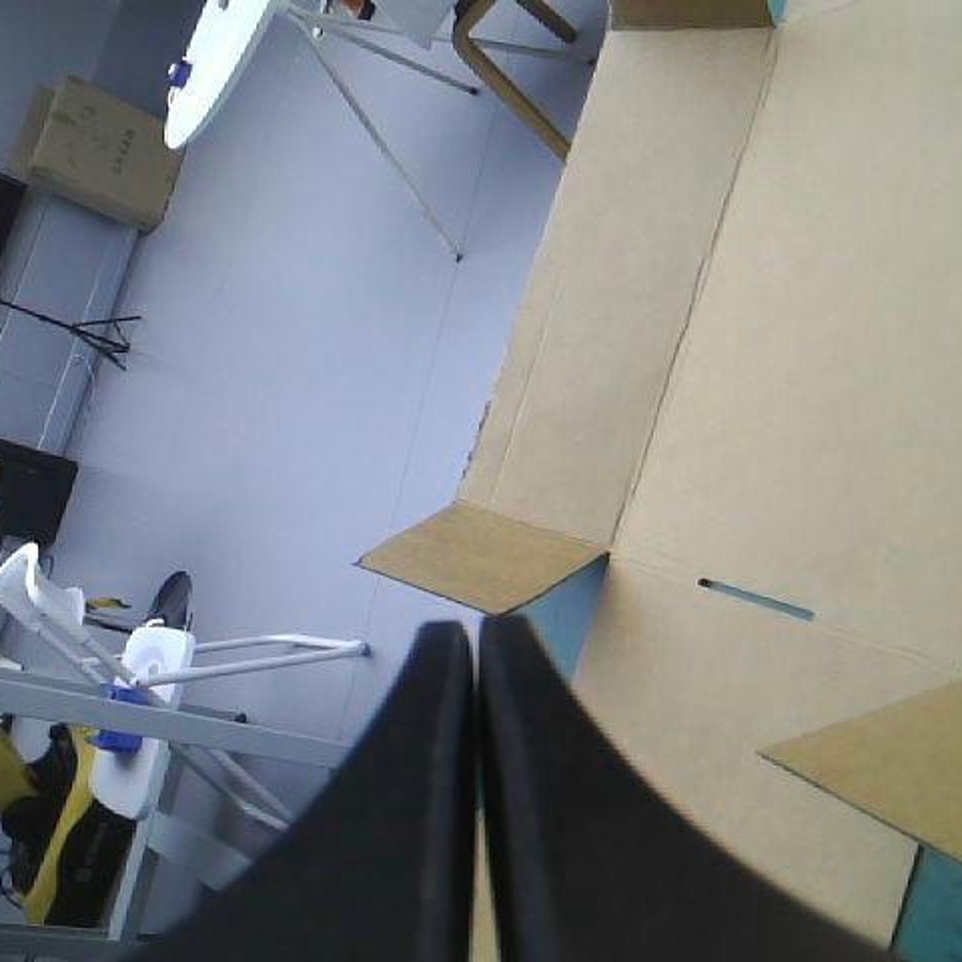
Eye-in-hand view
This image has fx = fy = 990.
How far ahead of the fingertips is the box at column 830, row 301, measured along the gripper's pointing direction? roughly 31.3 cm
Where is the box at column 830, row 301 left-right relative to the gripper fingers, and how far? right 15.8 cm
